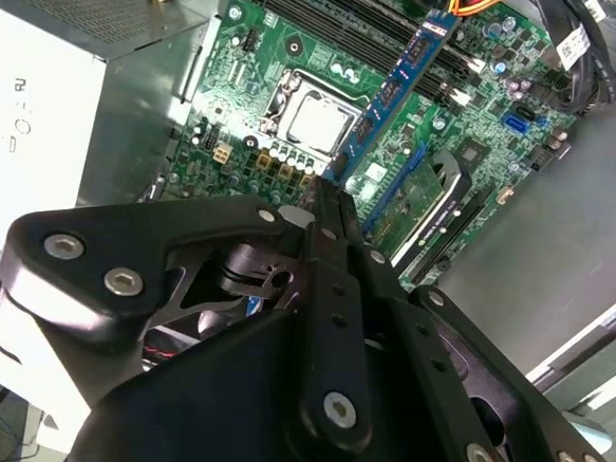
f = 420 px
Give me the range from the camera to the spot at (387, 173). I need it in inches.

approx. 12.7 inches

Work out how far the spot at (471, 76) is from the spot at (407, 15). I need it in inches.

approx. 2.2 inches

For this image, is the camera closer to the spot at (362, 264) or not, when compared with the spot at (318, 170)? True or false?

true

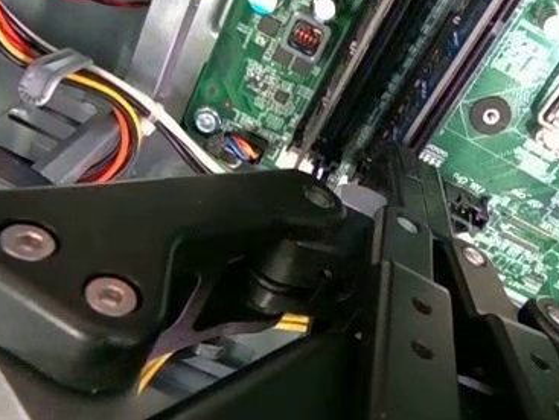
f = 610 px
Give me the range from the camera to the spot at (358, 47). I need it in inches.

approx. 5.9 inches

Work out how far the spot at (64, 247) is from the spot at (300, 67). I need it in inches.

approx. 4.3 inches

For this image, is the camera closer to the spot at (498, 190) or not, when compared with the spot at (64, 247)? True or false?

false

